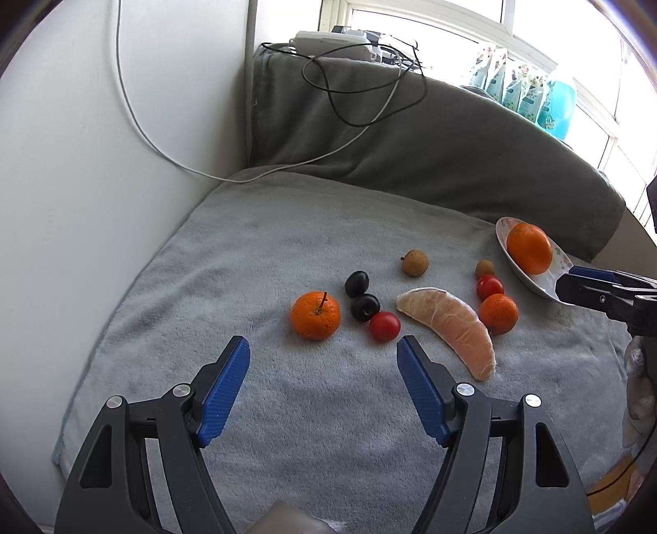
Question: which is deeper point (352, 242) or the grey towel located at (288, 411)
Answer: point (352, 242)

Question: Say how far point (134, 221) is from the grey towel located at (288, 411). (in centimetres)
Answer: 21.6

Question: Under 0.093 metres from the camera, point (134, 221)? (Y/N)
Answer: N

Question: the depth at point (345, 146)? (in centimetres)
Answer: 35.6

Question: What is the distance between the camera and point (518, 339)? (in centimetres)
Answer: 20.0

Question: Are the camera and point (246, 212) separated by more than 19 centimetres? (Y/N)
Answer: Y

